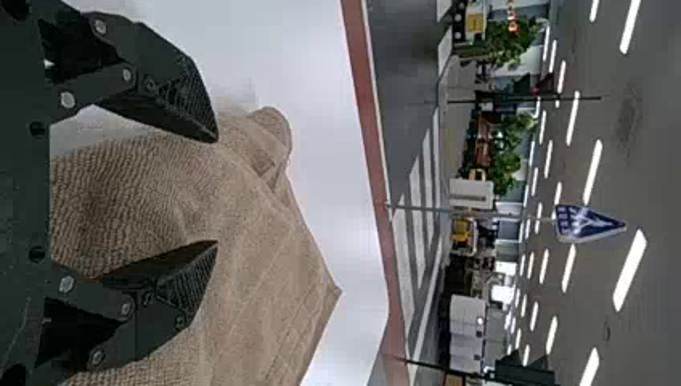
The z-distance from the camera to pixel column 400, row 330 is 4.80 m.
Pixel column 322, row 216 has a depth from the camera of 0.44 m.
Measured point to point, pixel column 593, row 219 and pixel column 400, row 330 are 2.87 m apart.
